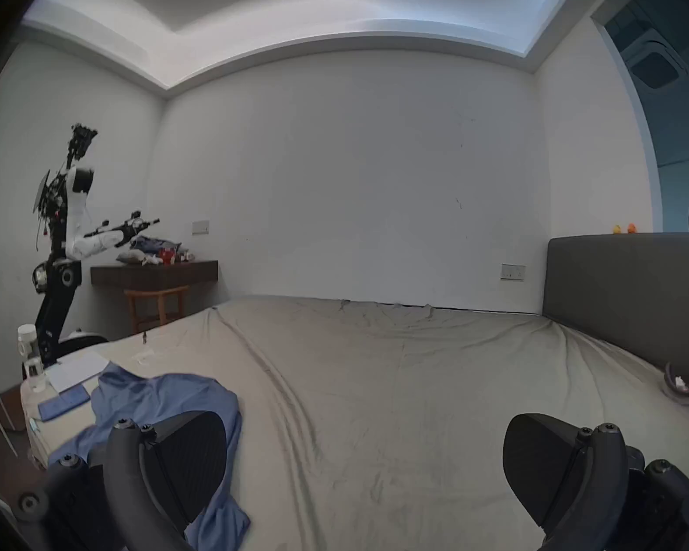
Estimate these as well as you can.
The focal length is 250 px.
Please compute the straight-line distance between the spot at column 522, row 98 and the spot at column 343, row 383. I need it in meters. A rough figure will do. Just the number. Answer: 2.05
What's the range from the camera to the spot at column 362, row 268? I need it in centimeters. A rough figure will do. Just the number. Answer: 148
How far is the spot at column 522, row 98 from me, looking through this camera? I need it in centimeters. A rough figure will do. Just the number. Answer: 115
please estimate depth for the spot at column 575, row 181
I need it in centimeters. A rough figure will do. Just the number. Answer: 95
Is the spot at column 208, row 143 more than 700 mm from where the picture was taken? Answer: Yes
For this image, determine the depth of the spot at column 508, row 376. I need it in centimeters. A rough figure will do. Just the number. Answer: 54
